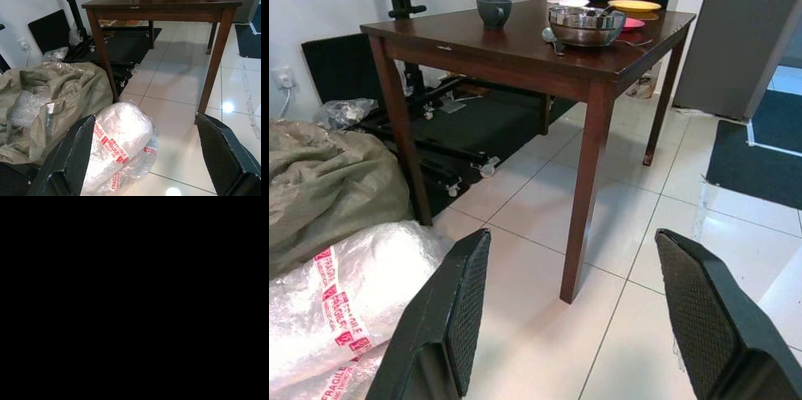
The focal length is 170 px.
Q1. What's the spatial distance between point (147, 124) and the crumpled olive sack @ (52, 98)?
A1. Approx. 43.7 cm.

Q2. Is it more than 43 cm from the camera to the crumpled olive sack @ (52, 98)? Return a boolean.
A2. True

Q3. Could you estimate how far point (147, 124) is from the camera?
A3. Approx. 74.4 cm.

